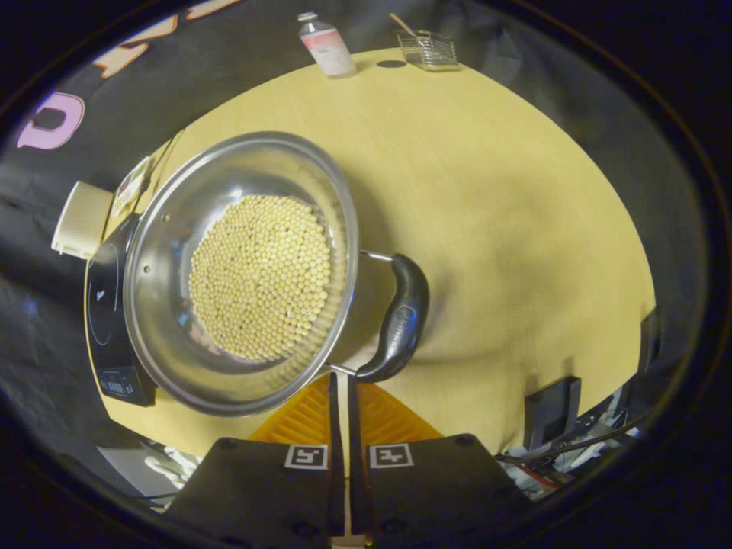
Between the point at (203, 253) and the point at (274, 112), what's closest to the camera?
the point at (203, 253)
I'd like the distance from the camera to the point at (404, 235). Round it.
22 centimetres
Depth reading at the point at (198, 268)? Round it.
25 centimetres
Please compute the straight-line distance between the point at (203, 253) and the point at (274, 112). Round it.
29 centimetres
The point at (440, 354) or the point at (264, 324), which one's closer?
the point at (440, 354)
Estimate the camera's range to the point at (504, 167). Round it.
21 centimetres
Compute the norm of the vector from the point at (404, 235) to the point at (504, 167). Round it.
15 centimetres
